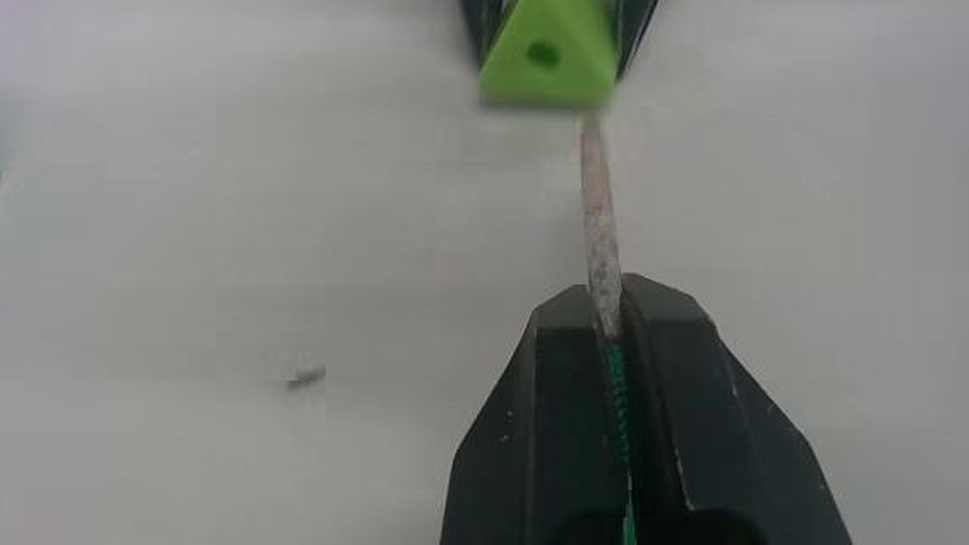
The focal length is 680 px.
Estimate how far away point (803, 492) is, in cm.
6.0
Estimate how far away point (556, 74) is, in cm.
15.7
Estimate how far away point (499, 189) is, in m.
0.148
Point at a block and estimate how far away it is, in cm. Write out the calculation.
Position in the image: (546, 19)
Edge pixels: (508, 7), (618, 55)
Apparent size = √((618 - 508)² + (55 - 7)²) = 120 px
Physical size ≈ 2.8 cm
Depth = focal length × physical size / apparent size = 680 × 2.8 / 120 = 15.9 cm
